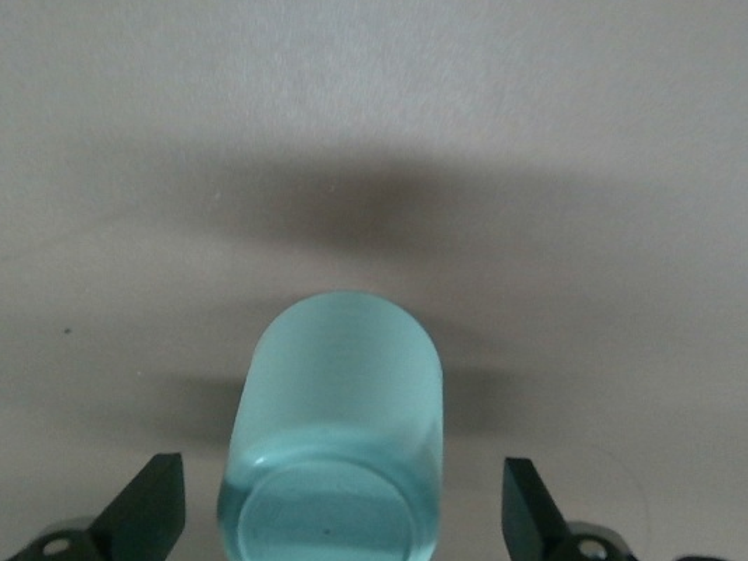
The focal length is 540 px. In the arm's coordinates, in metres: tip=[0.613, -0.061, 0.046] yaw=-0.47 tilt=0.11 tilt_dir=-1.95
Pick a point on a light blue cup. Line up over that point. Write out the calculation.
Light blue cup: at (329, 495)
Going straight down, the gripper lands at: (348, 470)
Gap right in the image ~ -0.003 m
Gap up in the image ~ 0.017 m (measured in the arm's xy plane; from this camera angle, the point appears below the landing spot)
Image right, in the arm's axes = (cos(yaw), sin(yaw)) = (cos(-0.47), sin(-0.47)) = (0.892, -0.453)
Image up, in the arm's axes = (-sin(yaw), cos(yaw)) = (0.453, 0.892)
Move = gap right * image right + gap up * image up = -0.003 * (0.892, -0.453) + 0.017 * (0.453, 0.892) = (0.005, 0.017) m
New position = tip + move = (0.613, -0.061) + (0.005, 0.017) = (0.618, -0.044) m
Length of the move = sqrt(0.005**2 + 0.017**2) = 0.018 m
Lined up already (within 0.02 m)? 0.018 < 0.02, so yes
